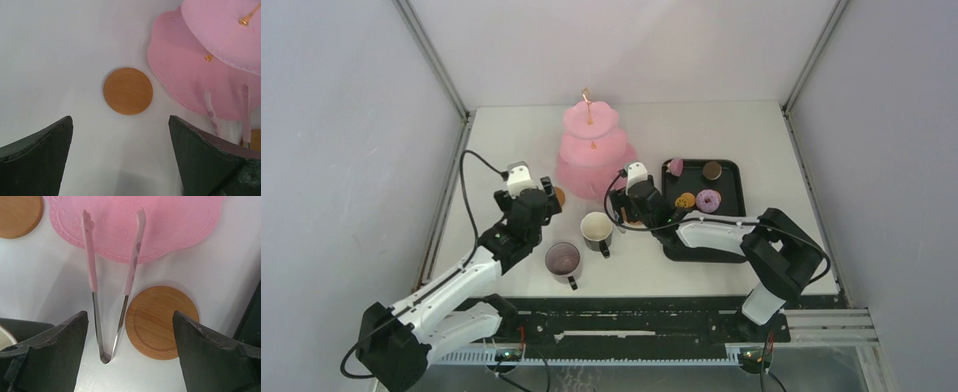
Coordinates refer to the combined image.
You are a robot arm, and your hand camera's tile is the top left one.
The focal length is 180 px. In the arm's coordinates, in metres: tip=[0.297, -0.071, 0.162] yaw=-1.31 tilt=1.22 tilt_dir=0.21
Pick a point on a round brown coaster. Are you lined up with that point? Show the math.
Round brown coaster: at (128, 90)
Where the gripper would land if lowered vertically: (111, 139)
Gap right in the image ≈ 0.029 m
Gap up in the image ≈ 0.084 m
Image right, in the arm's axes = (cos(yaw), sin(yaw)) = (cos(-1.31), sin(-1.31)) = (0.258, -0.966)
Image up, in the arm's axes = (-sin(yaw), cos(yaw)) = (0.966, 0.258)
Move = gap right × image right + gap up × image up = 0.029 × (0.258, -0.966) + 0.084 × (0.966, 0.258) = (0.089, -0.006) m
Goal = tip + move = (0.297, -0.071) + (0.089, -0.006) = (0.386, -0.077) m
Distance to move = √(0.089² + (-0.006)²) = 0.089 m
Lined up (within 0.02 m)? 0.089 ≥ 0.02, so no
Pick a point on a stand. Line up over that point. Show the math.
Stand: at (210, 81)
Where the gripper would land if lowered vertically: (111, 139)
Gap right in the image ≈ 0.190 m
Gap up in the image ≈ 0.109 m
Image right, in the arm's axes = (cos(yaw), sin(yaw)) = (cos(-1.31), sin(-1.31)) = (0.258, -0.966)
Image up, in the arm's axes = (-sin(yaw), cos(yaw)) = (0.966, 0.258)
Move = gap right × image right + gap up × image up = 0.190 × (0.258, -0.966) + 0.109 × (0.966, 0.258) = (0.154, -0.155) m
Goal = tip + move = (0.297, -0.071) + (0.154, -0.155) = (0.451, -0.226) m
Distance to move = √(0.154² + (-0.155)²) = 0.218 m
Lined up before the move (within 0.02 m)? 0.218 ≥ 0.02, so no
